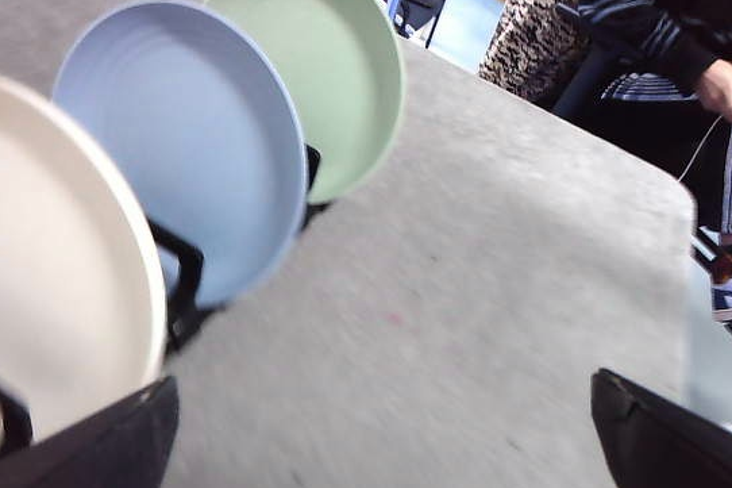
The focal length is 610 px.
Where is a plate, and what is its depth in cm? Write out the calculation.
Location: (177, 92)
Edges: (113, 13), (284, 254)
Apparent size = √((284 - 113)² + (254 - 13)²) = 296 px
Actual size ≈ 19.5 cm
Distance from the camera = focal length · actual size / apparent size = 610 · 19.5 / 296 = 40.2 cm
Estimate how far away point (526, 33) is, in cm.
154.9
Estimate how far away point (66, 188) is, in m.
0.32
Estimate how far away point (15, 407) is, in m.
0.31
